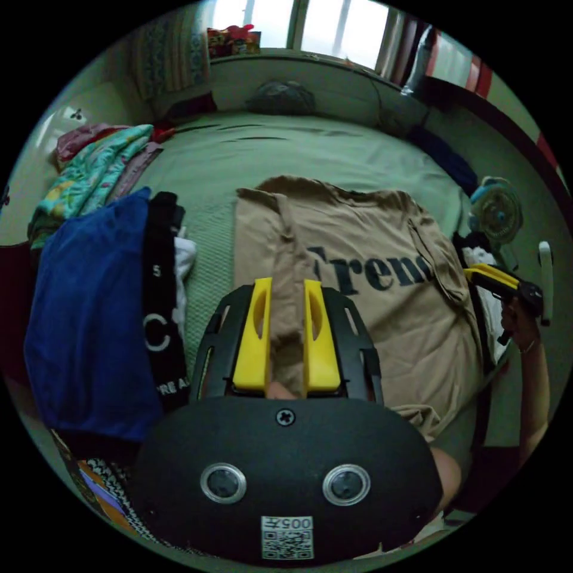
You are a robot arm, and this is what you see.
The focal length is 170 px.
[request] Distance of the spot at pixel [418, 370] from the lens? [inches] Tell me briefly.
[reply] The spot at pixel [418, 370] lies at roughly 12.2in from the camera.
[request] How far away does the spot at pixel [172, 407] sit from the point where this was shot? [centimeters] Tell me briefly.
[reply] The spot at pixel [172, 407] sits 18.9cm from the camera.
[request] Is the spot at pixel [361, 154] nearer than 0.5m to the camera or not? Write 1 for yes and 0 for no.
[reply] 0
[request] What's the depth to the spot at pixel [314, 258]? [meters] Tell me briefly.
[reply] The spot at pixel [314, 258] has a depth from the camera of 0.370m.
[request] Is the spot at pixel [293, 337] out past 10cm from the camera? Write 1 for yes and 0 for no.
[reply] 1
